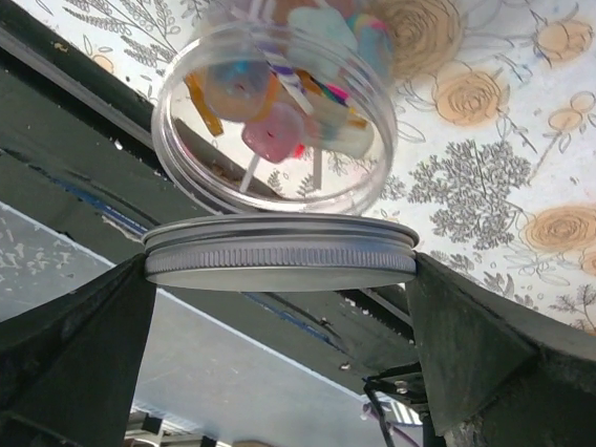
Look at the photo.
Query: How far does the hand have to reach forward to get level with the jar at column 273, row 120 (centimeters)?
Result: 4.7
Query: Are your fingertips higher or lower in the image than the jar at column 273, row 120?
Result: lower
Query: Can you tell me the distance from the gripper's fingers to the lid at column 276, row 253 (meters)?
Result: 0.044
